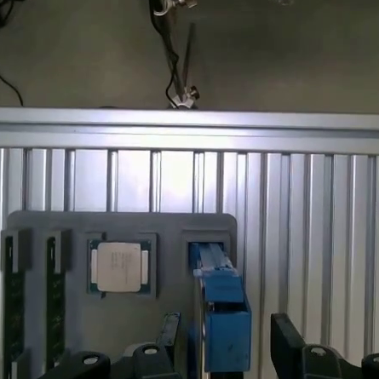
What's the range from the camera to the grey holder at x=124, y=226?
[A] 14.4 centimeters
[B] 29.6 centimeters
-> [B] 29.6 centimeters
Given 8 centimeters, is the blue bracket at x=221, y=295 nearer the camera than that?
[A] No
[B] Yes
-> [A] No
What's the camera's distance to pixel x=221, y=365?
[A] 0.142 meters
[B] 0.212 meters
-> [A] 0.142 meters
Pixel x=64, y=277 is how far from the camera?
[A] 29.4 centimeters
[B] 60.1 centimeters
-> [A] 29.4 centimeters
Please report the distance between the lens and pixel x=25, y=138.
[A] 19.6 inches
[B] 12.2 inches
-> [B] 12.2 inches
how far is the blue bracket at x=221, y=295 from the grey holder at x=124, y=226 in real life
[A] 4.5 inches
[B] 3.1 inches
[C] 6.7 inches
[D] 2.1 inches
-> [C] 6.7 inches
